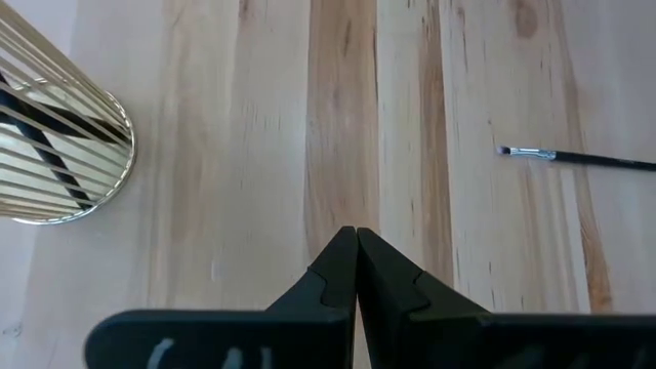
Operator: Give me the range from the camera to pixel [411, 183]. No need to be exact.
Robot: Roughly 20 centimetres
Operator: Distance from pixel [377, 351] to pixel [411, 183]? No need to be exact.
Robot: Roughly 13 centimetres
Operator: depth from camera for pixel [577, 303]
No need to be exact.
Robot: Roughly 20 centimetres
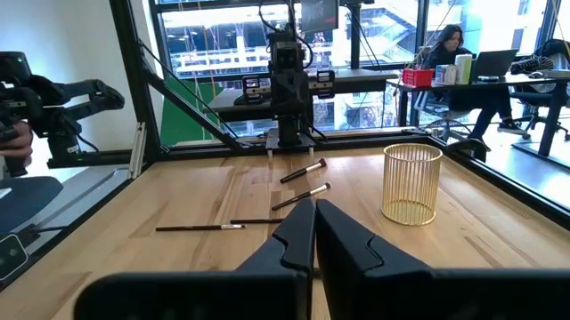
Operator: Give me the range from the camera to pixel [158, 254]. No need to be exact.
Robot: Roughly 39 centimetres
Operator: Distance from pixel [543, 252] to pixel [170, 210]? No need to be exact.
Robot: Roughly 55 centimetres
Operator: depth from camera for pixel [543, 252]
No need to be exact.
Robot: Roughly 35 centimetres
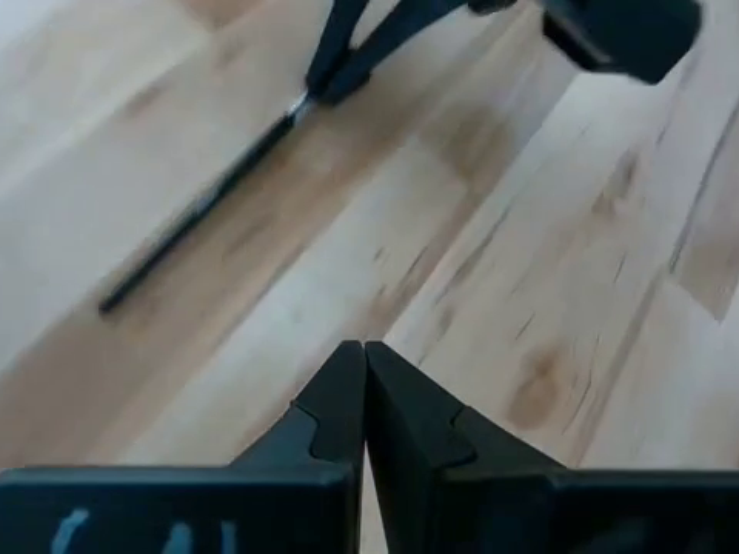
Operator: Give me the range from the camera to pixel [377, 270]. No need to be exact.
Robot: Roughly 20 centimetres
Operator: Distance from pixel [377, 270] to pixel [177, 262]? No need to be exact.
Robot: Roughly 8 centimetres
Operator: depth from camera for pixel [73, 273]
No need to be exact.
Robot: Roughly 16 centimetres
